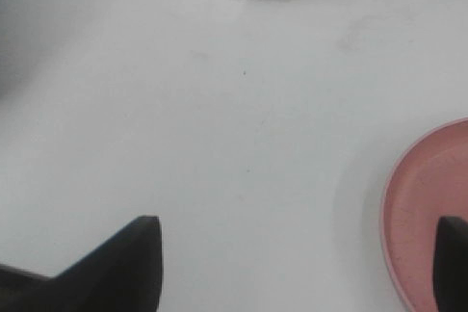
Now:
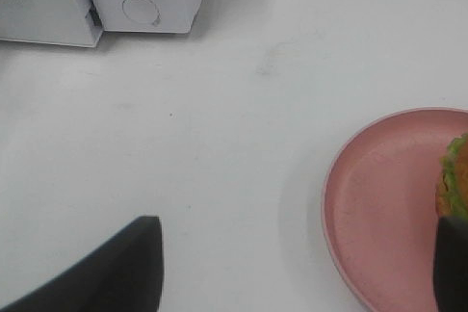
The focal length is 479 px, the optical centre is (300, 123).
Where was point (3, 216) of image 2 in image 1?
[73, 139]
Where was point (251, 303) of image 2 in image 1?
[293, 279]
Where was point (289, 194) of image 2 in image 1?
[349, 177]
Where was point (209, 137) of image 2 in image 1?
[278, 102]
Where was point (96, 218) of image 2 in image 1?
[158, 160]
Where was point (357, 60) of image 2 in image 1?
[446, 50]
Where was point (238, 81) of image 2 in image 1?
[317, 49]
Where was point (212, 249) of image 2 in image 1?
[263, 216]
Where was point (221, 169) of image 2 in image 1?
[285, 137]
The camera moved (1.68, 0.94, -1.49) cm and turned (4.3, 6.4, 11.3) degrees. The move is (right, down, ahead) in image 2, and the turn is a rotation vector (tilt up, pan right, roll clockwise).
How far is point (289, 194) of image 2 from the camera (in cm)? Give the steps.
In image 1: (349, 177)
Lens distortion: small
Corrected for the turn = (349, 177) rotated by (-4.3, -6.4, -11.3) degrees = (309, 208)
Parallax in x = 309 - 289 = 20 px
Pixels from centre = 309 - 300 = 9 px
Depth = (focal length * move right - pixels from centre * move ahead) / parallax = (479 * 1.68 - 9 * (-1.49)) / 20 = (804.72 - (-13.41)) / 20 = 818.13 / 20 = 40.9 cm
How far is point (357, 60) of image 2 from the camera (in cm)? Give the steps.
In image 1: (446, 50)
Lens distortion: small
Corrected for the turn = (446, 50) rotated by (-4.3, -6.4, -11.3) degrees = (375, 67)
Parallax in x = 375 - 357 = 18 px
Pixels from centre = 375 - 300 = 75 px
Depth = (focal length * move right - pixels from centre * move ahead) / parallax = (479 * 1.68 - 75 * (-1.49)) / 18 = (804.72 - (-111.75)) / 18 = 916.47 / 18 = 50.9 cm
